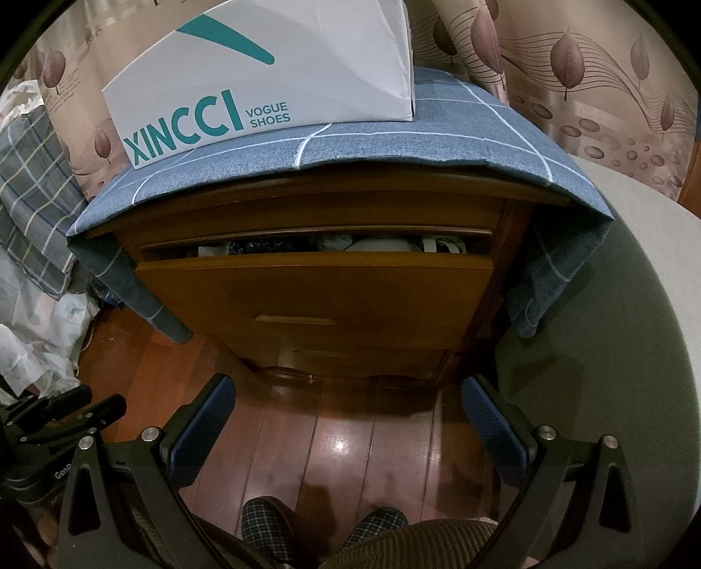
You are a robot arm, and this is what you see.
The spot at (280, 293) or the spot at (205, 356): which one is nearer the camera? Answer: The spot at (280, 293).
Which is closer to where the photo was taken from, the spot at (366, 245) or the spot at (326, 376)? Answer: The nearer one is the spot at (366, 245).
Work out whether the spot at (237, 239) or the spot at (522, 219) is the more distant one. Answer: The spot at (237, 239) lies farther out.
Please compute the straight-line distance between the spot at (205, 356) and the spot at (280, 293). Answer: They're about 0.496 m apart.
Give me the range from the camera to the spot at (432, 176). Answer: 0.139 m or so.
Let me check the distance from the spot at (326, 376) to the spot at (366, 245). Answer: It's about 0.406 m.
